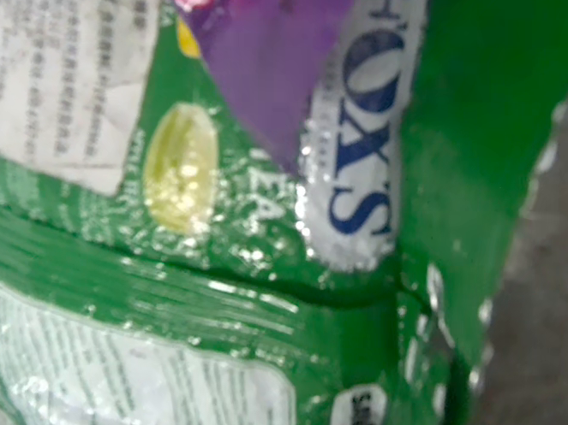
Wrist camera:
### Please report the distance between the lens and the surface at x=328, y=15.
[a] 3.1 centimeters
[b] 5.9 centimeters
b

